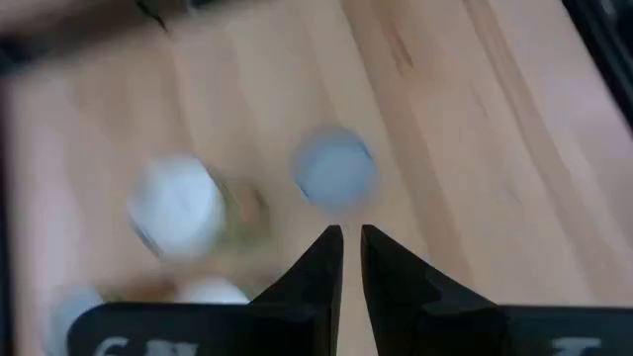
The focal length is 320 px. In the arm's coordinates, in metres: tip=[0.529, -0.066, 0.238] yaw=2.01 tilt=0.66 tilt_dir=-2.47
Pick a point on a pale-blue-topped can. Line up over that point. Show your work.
Pale-blue-topped can: at (334, 180)
Where the gripper would land: (371, 263)
Offset right in the image ≈ -0.022 m
Offset up in the image ≈ 0.060 m
Image right, in the arm's axes = (cos(yaw), sin(yaw)) = (cos(2.01), sin(2.01)) = (-0.425, 0.905)
Image up, in the arm's axes = (-sin(yaw), cos(yaw)) = (-0.905, -0.425)
Move = offset right × image right + offset up × image up = -0.022 × (-0.425, 0.905) + 0.060 × (-0.905, -0.425) = (-0.045, -0.045) m
New position = tip + move = (0.529, -0.066) + (-0.045, -0.045) = (0.484, -0.111) m
Length of the move = √((-0.045)² + (-0.045)²) = 0.064 m
Lined up before the move (within 0.02 m)? 0.064 ≥ 0.02, so no
